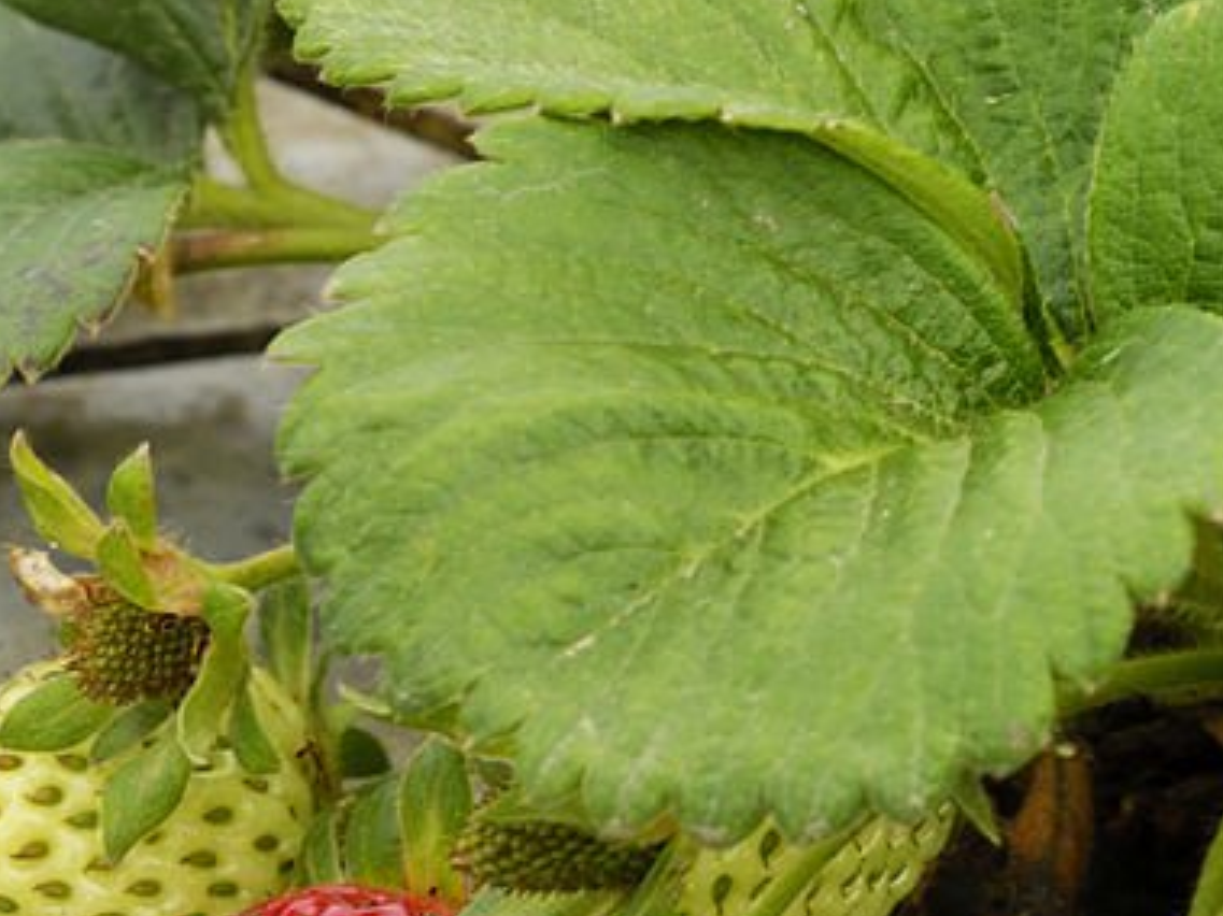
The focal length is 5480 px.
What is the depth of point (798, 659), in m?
0.313
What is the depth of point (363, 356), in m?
0.323
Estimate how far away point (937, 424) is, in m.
0.332
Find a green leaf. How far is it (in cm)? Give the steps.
Pixel: (734, 482)
Endpoints: (292, 420), (1189, 540)
Size in the image = √((1189 - 292)² + (540 - 420)²) = 905 px
Actual size ≈ 5.3 cm
Depth = focal length × actual size / size in the image = 5480 × 5.3 / 905 = 32.1 cm
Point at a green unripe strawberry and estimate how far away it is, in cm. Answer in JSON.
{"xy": [46, 866], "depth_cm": 37.2}
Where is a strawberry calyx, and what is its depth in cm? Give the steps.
Pixel: (156, 649)
Endpoints: (24, 437), (243, 772)
Size in the image = √((243 - 24)² + (772 - 437)²) = 400 px
Actual size ≈ 2.7 cm
Depth = focal length × actual size / size in the image = 5480 × 2.7 / 400 = 37.0 cm
